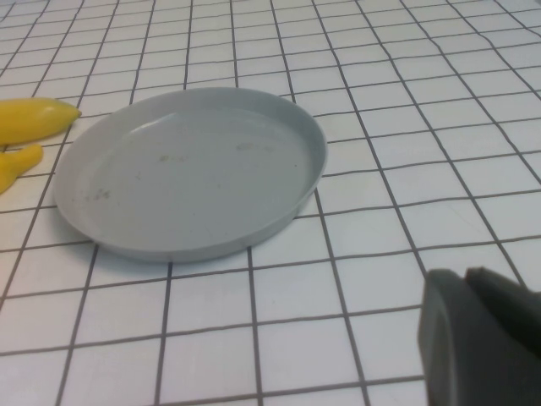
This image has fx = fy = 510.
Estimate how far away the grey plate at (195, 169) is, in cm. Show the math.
Actual span ≈ 18.4 cm
Edge pixels: (56, 202), (326, 148)
Span in the image = √((326 − 56)² + (202 − 148)²) = 275 px
Depth = focal length × actual span ÷ span in the image = 510 × 18.4 ÷ 275 = 34.1 cm
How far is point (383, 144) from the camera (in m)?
0.386
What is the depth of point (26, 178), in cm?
38.4
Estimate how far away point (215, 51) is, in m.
0.532
